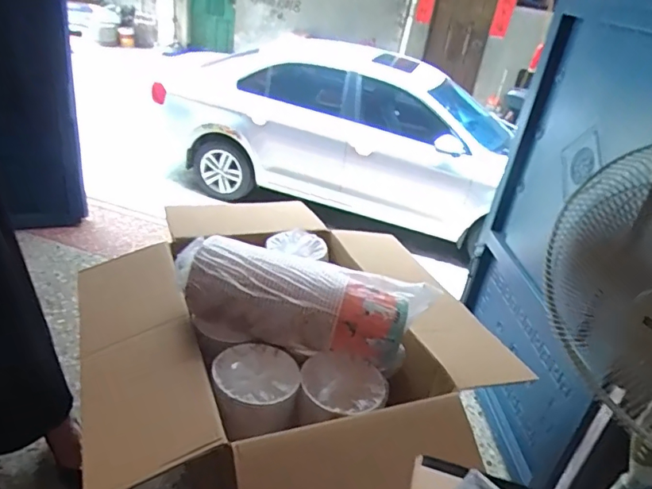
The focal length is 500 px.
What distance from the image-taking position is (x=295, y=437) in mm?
852

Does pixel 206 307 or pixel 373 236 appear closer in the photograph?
pixel 206 307

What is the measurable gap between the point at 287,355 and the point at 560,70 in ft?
3.649

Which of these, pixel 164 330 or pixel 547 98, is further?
pixel 547 98

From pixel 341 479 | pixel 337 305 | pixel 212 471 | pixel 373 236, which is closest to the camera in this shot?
pixel 341 479

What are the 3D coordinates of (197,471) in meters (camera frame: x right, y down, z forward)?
(-0.309, 0.544, 1.206)

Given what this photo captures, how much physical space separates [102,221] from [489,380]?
165.8cm

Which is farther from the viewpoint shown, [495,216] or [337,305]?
[495,216]

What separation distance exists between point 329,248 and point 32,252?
1.132 meters

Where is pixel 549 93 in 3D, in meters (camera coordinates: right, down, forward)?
(0.648, -0.440, 1.462)

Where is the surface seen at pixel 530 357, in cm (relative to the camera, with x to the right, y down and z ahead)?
(58.8, 32.5, 144.3)

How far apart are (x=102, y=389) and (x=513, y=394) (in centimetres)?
110.1

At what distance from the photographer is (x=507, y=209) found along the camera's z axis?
1696 mm

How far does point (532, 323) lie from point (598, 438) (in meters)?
0.366

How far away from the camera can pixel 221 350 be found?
3.354ft

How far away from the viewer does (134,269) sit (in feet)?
3.754

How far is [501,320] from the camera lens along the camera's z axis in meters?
1.605

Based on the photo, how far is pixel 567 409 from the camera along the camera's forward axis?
1.198 meters

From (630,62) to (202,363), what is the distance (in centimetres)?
118.2

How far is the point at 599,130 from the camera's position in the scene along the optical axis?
122.6 centimetres

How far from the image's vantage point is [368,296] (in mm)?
1017

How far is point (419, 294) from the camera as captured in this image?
1037mm

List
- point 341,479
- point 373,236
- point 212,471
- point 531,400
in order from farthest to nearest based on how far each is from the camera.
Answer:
point 373,236 → point 531,400 → point 212,471 → point 341,479
